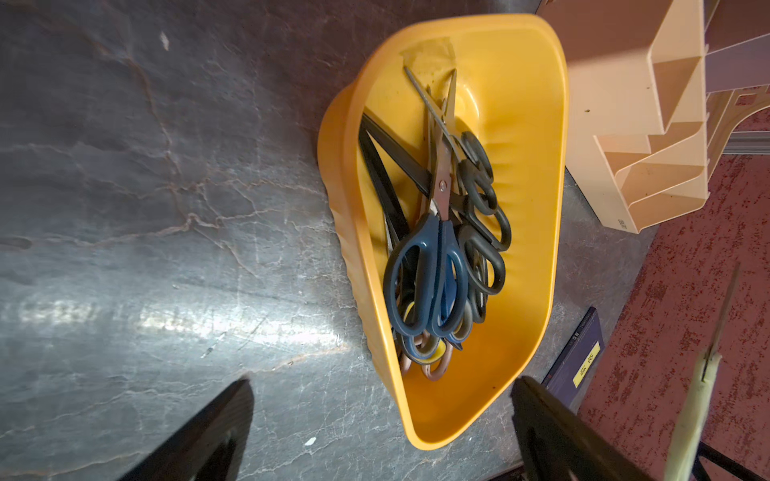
Question: Is the black scissor handle at column 471, row 241 positioned to the left or right of the gripper in this frame? Reply in plain English.
Answer: Right for the black scissor handle at column 471, row 241.

Question: State the lateral offset of the yellow box at column 503, row 51 with respect to the gripper tips. In cm, please. A rough figure will do. Reply in plain English.
Answer: My estimate is 7 centimeters to the right.

Question: To aim straight at the yellow box at column 503, row 51, how far up or down in the gripper frame should the gripper travel? In cm, please. A rough figure will do. Reply in plain English.
Answer: Jog 11 centimeters up.

